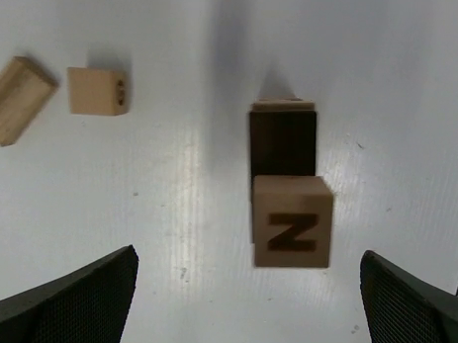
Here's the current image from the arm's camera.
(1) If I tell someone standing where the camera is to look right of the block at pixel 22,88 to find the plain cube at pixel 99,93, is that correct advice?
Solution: yes
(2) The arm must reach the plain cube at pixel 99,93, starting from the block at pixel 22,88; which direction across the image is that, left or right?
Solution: right
